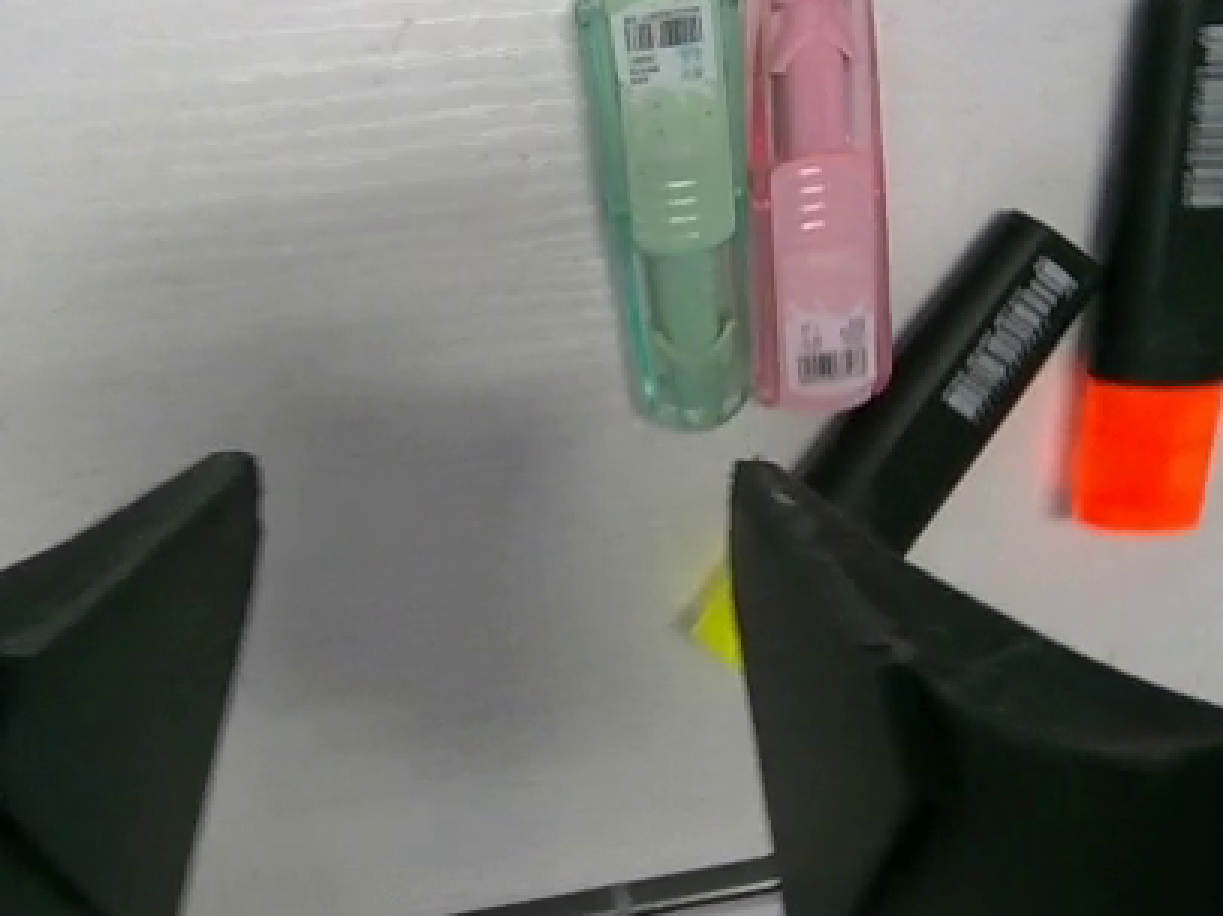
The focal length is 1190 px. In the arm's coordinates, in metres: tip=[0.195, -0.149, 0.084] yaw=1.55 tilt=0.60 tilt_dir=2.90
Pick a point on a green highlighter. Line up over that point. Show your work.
Green highlighter: pixel (658, 22)
Going straight down, the gripper lands at: (446, 321)
Offset right in the picture: about 0.034 m
Offset up in the picture: about 0.054 m
Picture right, in the arm's axes = (cos(yaw), sin(yaw)) = (cos(1.55), sin(1.55)) = (0.021, 1.000)
Picture up, in the arm's axes = (-sin(yaw), cos(yaw)) = (-1.000, 0.021)
Move = offset right * picture right + offset up * picture up = 0.034 * (0.021, 1.000) + 0.054 * (-1.000, 0.021) = (-0.053, 0.035) m
Target = tip + move = (0.195, -0.149) + (-0.053, 0.035) = (0.142, -0.114) m
Length of the move = sqrt((-0.053)^2 + 0.035^2) = 0.064 m
Lined up to begin with (within 0.02 m)? 0.064 >= 0.02, so no
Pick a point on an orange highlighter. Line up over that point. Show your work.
Orange highlighter: pixel (1200, 49)
Going straight down, the gripper lands at: (446, 321)
Offset right in the picture: about 0.134 m
Offset up in the picture: about 0.050 m
Picture right, in the arm's axes = (cos(yaw), sin(yaw)) = (cos(1.55), sin(1.55)) = (0.021, 1.000)
Picture up, in the arm's axes = (-sin(yaw), cos(yaw)) = (-1.000, 0.021)
Move = offset right * picture right + offset up * picture up = 0.134 * (0.021, 1.000) + 0.050 * (-1.000, 0.021) = (-0.047, 0.135) m
Target = tip + move = (0.195, -0.149) + (-0.047, 0.135) = (0.148, -0.014) m
Length of the move = sqrt((-0.047)^2 + 0.135^2) = 0.143 m
Lined up to begin with (within 0.02 m)? 0.143 >= 0.02, so no
